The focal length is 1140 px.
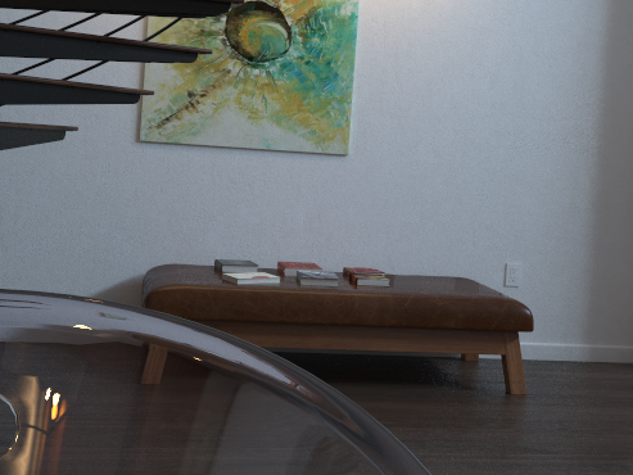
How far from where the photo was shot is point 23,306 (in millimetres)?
714

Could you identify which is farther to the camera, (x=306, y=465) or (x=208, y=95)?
(x=208, y=95)

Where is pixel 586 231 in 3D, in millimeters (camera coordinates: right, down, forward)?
(1507, -31, 6306)

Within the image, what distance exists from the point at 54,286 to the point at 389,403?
1931mm

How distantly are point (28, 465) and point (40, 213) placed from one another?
533 cm

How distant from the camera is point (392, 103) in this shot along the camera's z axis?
608 cm

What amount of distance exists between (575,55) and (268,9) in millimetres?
1724

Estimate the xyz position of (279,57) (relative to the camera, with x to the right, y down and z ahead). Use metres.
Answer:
(-0.20, -0.95, 5.96)

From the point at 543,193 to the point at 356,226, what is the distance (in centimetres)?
107

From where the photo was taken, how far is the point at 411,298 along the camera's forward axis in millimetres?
5283

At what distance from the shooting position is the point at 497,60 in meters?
6.14

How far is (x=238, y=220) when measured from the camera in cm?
602

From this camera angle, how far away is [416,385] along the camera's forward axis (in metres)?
5.45

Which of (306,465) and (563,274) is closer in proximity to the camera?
(306,465)

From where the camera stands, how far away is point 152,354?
703mm

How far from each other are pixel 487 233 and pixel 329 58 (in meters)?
1.29

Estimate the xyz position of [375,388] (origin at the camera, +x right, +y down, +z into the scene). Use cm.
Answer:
(28, 70, 534)

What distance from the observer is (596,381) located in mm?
5802

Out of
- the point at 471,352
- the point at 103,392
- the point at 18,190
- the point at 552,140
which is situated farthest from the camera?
the point at 552,140

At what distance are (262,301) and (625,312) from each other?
234 cm

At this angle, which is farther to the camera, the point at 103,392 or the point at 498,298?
the point at 498,298

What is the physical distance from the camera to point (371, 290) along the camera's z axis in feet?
17.5

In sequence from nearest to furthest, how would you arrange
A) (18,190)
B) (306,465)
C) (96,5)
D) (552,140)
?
1. (306,465)
2. (96,5)
3. (18,190)
4. (552,140)
